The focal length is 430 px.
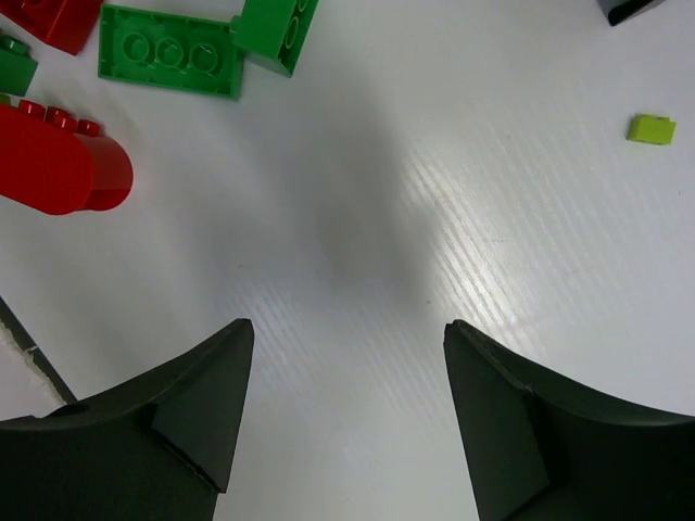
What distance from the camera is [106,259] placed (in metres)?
0.22

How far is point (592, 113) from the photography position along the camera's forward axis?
19.7 cm

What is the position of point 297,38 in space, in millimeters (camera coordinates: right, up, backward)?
(-27, 103, -193)

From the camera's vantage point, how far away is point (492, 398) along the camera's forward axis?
10.0 cm

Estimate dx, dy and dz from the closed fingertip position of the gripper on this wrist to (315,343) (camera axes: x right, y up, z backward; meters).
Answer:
(-0.018, -0.019, -0.077)

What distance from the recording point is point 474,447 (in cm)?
11.5

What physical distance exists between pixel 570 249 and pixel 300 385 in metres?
0.16

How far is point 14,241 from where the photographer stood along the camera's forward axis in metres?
0.22

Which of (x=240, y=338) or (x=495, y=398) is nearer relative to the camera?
(x=495, y=398)

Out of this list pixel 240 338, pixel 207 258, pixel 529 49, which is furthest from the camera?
pixel 207 258

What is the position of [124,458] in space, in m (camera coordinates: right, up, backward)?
(-0.036, -0.030, -0.065)

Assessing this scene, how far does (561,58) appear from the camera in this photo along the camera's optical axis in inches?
7.61

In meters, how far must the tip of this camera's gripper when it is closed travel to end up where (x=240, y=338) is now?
0.04

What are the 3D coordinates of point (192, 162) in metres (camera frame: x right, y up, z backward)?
(-0.080, 0.051, -0.211)

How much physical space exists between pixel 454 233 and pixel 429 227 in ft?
0.04

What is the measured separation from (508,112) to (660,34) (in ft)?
0.24

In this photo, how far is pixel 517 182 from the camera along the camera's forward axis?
20.5 centimetres

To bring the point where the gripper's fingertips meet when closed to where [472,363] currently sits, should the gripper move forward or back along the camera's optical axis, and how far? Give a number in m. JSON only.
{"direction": "back", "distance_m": 0.034}

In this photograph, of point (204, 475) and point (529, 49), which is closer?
point (204, 475)

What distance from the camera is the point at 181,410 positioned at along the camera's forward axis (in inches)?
3.43

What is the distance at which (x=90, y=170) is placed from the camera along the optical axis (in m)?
0.18

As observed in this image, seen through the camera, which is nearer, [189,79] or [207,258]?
[189,79]

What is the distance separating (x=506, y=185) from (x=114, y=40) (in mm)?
195

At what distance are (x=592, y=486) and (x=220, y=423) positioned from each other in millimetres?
87

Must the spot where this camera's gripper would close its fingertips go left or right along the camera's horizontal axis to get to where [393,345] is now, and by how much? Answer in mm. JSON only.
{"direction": "right", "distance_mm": 23}

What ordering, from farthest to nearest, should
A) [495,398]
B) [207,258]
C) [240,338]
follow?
[207,258]
[240,338]
[495,398]

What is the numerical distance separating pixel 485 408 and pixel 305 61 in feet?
0.56
